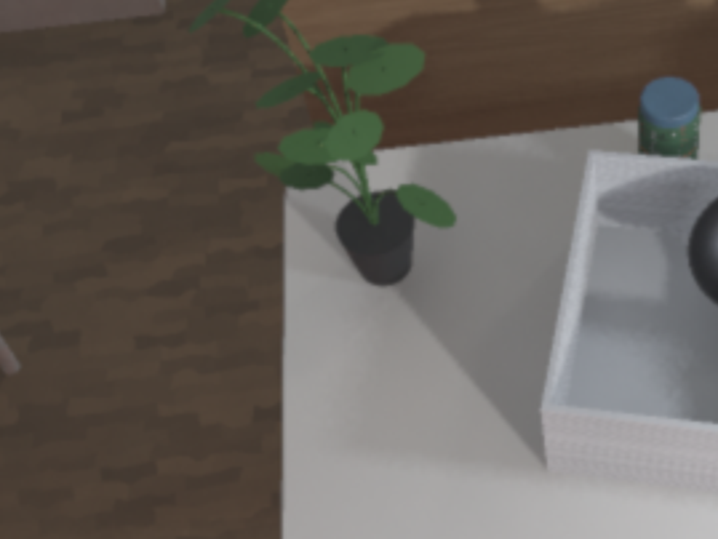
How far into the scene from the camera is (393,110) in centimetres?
192.7

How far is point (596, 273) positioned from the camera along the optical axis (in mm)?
1460

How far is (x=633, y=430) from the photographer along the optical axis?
124.0 centimetres

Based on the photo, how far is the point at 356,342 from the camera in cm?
146.3

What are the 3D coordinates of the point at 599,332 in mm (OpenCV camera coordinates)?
(243, 64, 1419)

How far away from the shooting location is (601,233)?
148.8 cm

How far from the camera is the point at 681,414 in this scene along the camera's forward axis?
4.430ft

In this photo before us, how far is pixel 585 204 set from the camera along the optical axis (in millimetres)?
1368

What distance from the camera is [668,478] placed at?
1301 millimetres

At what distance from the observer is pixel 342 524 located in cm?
135.0
